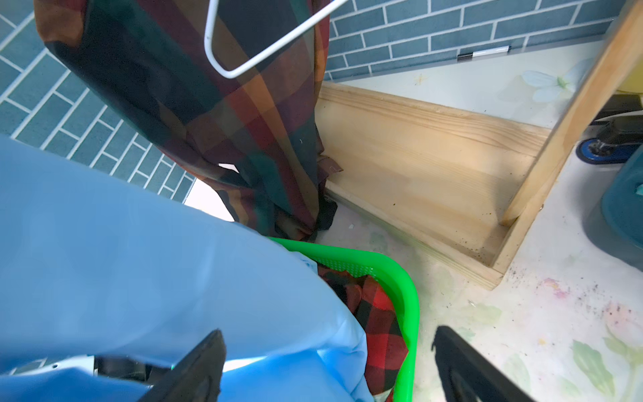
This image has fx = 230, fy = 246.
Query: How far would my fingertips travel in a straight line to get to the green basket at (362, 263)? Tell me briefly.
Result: Around 238 millimeters to the green basket.
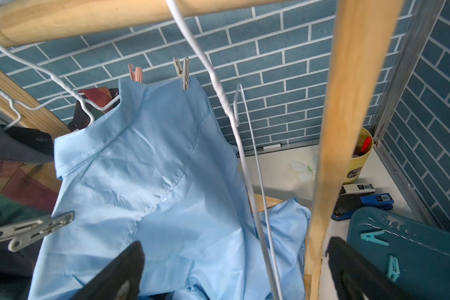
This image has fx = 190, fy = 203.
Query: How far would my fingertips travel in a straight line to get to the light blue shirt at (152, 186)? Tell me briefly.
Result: Around 224 millimeters to the light blue shirt.
